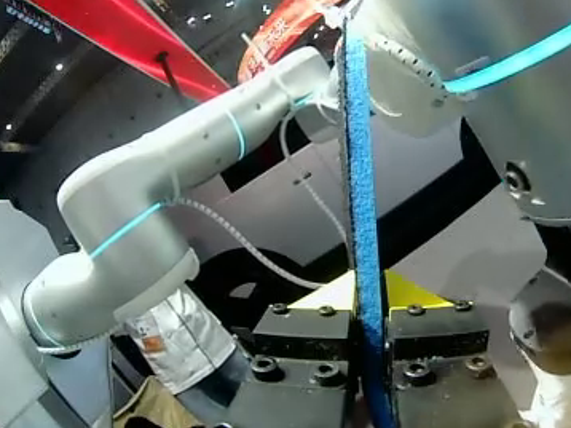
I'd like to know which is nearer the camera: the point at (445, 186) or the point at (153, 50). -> the point at (445, 186)
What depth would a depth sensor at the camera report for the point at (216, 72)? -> roughly 22.8 feet
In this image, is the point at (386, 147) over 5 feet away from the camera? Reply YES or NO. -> YES
